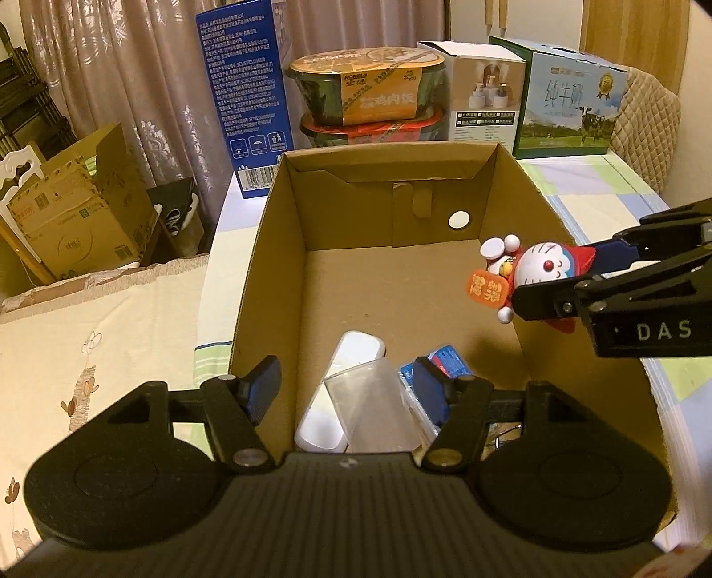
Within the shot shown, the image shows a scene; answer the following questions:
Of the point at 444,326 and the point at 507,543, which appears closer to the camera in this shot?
the point at 507,543

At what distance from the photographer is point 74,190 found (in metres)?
0.663

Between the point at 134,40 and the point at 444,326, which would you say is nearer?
the point at 444,326

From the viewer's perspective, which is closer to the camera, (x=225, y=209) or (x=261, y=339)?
(x=261, y=339)

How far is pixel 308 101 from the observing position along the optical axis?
15.09 inches

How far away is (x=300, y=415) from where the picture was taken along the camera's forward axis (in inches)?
9.95

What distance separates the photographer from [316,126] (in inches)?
16.18

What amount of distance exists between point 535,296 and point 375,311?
0.188 m

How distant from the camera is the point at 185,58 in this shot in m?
1.020

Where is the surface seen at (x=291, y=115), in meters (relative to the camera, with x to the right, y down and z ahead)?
(-0.073, -0.211, 0.382)

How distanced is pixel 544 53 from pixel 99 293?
115.2 cm

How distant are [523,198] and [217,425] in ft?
0.908

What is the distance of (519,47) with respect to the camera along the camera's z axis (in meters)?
0.370

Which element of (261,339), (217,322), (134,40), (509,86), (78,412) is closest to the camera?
(261,339)

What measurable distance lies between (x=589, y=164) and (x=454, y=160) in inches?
16.82

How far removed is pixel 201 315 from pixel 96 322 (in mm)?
625

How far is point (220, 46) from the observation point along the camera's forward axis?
0.290 meters

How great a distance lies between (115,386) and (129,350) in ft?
0.310

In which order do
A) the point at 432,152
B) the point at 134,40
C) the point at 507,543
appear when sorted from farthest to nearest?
the point at 134,40 → the point at 432,152 → the point at 507,543

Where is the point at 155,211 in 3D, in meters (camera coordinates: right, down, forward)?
(-0.716, -0.257, 1.069)

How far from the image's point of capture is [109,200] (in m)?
0.746

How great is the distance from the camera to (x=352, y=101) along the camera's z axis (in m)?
0.369

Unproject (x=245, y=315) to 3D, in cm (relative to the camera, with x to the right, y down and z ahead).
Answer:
(-5.6, 1.8, 17.4)
